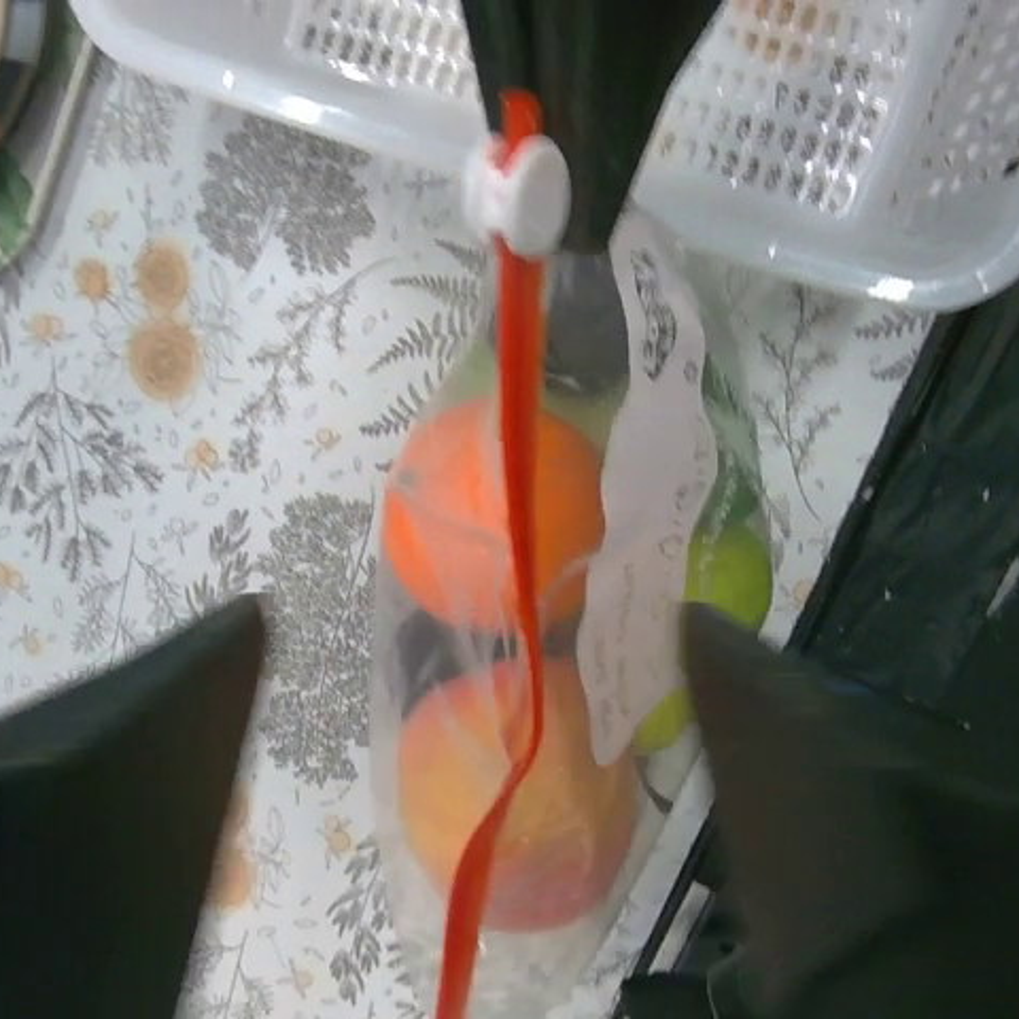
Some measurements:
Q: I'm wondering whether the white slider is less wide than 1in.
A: Yes.
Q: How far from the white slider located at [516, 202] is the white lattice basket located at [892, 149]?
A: Around 12.2in, point to point.
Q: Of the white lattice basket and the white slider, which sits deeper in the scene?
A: Probably the white lattice basket.
